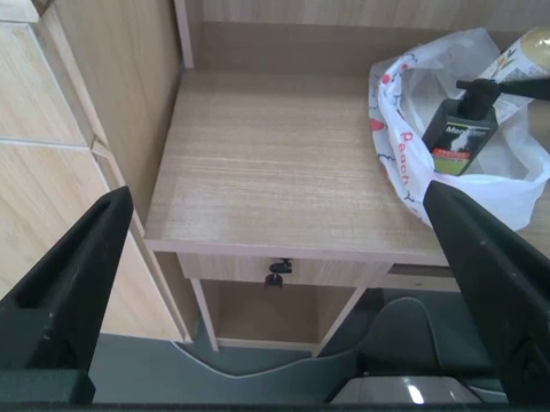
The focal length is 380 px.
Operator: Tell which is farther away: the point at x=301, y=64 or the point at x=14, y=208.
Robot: point at x=301, y=64
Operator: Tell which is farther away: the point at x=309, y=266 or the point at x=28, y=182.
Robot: point at x=309, y=266
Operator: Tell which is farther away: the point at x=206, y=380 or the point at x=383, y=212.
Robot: point at x=206, y=380
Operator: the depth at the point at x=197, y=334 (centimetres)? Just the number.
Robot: 106.1
